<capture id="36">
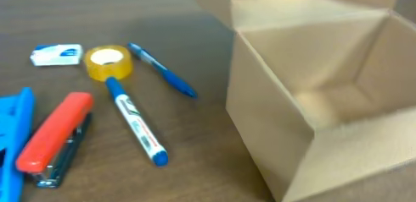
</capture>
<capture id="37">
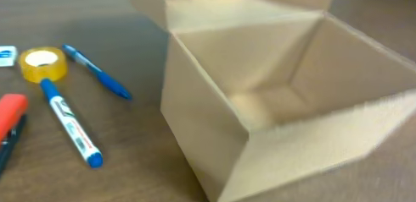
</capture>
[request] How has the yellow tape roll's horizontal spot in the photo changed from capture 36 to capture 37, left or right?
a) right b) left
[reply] b
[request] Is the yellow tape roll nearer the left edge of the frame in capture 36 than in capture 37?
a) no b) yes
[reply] a
